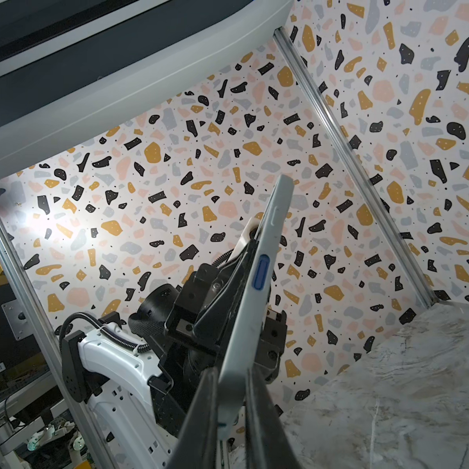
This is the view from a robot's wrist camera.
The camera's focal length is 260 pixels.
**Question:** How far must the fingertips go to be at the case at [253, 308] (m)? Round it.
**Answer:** The gap is 0.03 m.

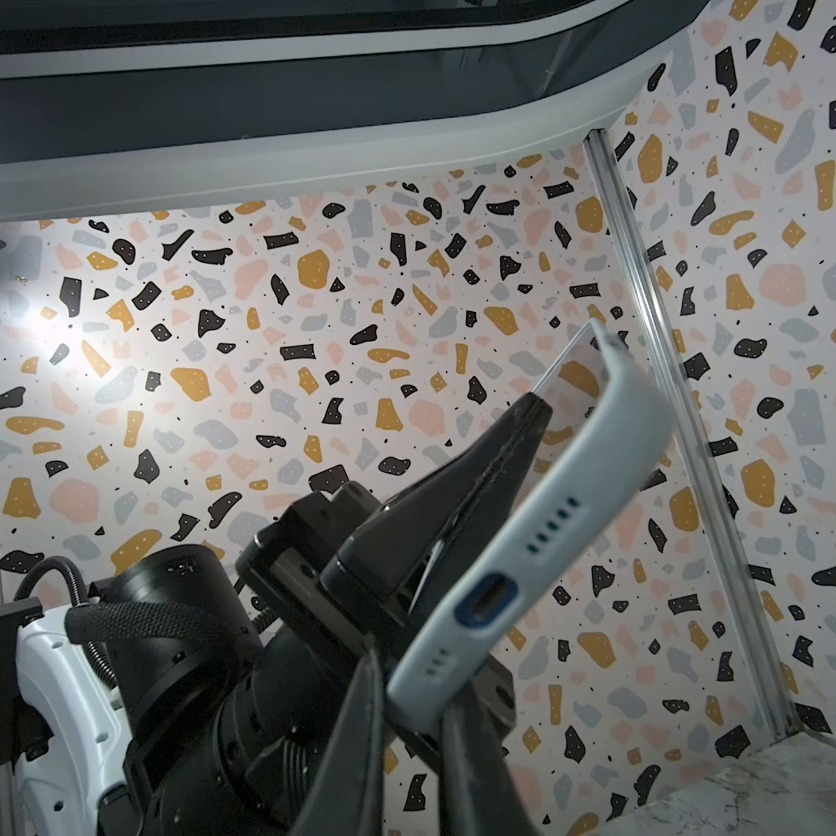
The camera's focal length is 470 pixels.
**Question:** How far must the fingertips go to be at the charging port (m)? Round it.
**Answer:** The gap is 0.03 m.

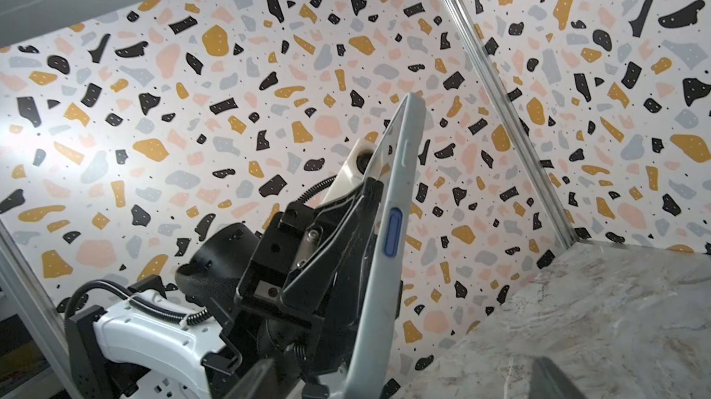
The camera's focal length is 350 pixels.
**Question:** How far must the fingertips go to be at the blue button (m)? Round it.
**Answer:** The gap is 0.04 m.

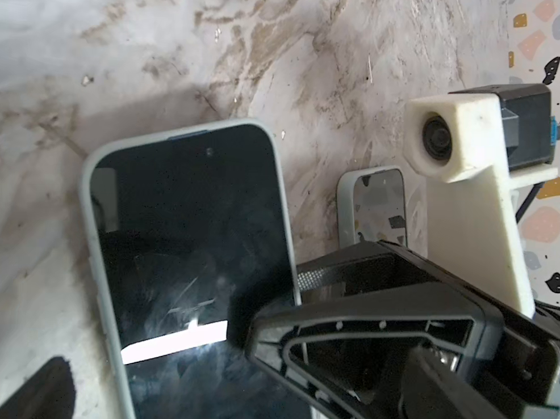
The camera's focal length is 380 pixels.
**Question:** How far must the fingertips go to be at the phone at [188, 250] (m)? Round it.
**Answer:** The gap is 0.05 m.

